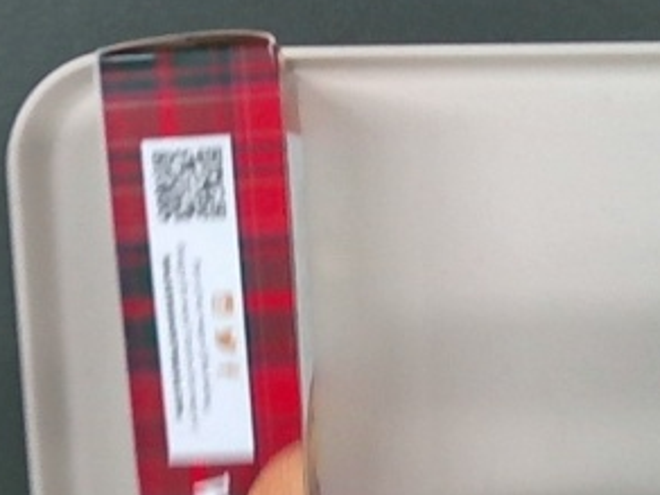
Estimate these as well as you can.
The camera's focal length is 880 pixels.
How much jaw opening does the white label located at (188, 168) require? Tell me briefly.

The white label located at (188, 168): about 1.7 cm.

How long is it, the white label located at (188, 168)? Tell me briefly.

close to 6.4 cm

